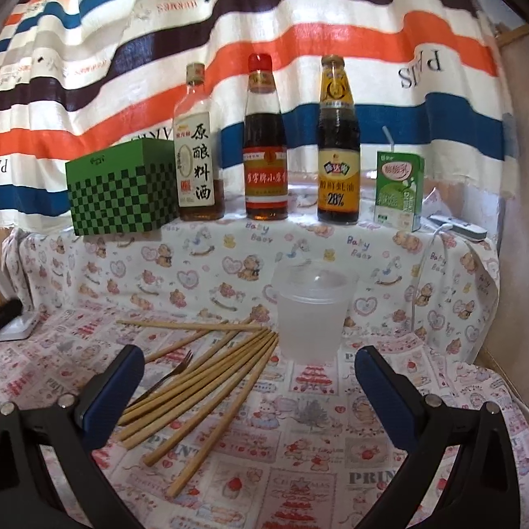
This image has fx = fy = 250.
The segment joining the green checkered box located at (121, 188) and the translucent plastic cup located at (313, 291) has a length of 28.6 centimetres.
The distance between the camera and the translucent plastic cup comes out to 24.0 centimetres.
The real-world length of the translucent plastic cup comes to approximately 13.1 centimetres.
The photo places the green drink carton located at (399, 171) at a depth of 27.0 centimetres.
